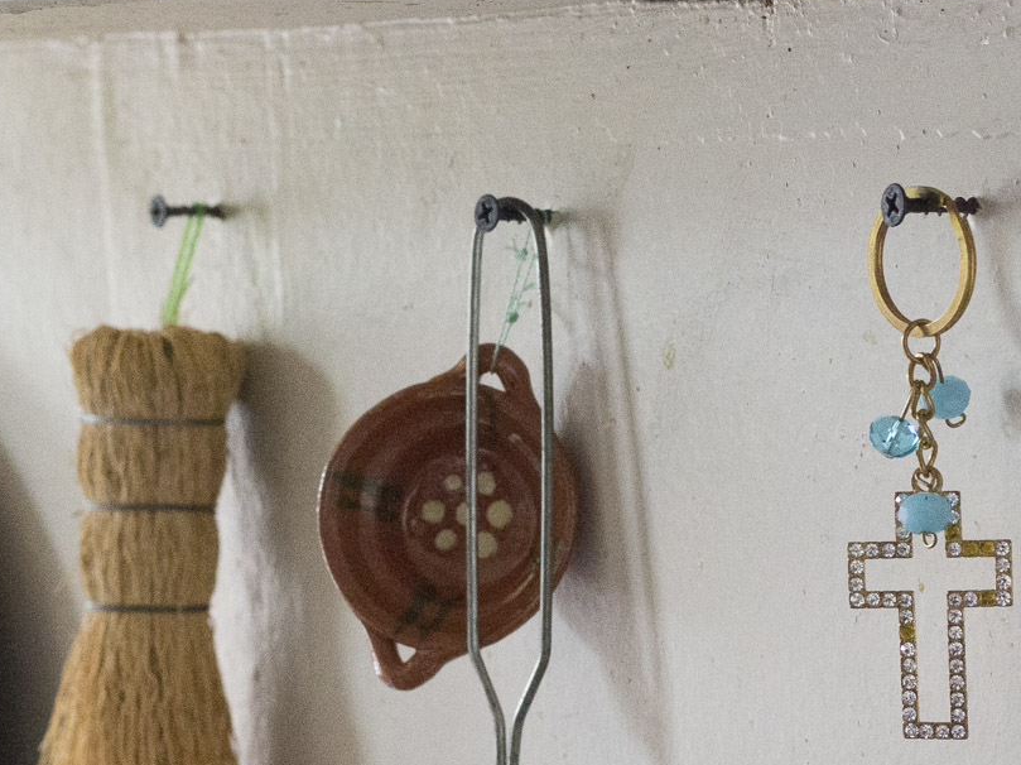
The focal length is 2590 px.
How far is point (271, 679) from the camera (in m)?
0.65
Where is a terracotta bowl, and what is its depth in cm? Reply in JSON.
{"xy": [427, 515], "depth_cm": 59.1}
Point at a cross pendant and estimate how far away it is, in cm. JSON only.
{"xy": [950, 612], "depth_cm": 52.0}
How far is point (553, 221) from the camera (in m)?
0.58
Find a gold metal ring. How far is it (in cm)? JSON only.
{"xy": [964, 268], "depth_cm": 50.8}
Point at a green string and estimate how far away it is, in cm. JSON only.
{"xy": [515, 297], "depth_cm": 58.4}
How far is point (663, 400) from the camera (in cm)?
56.5
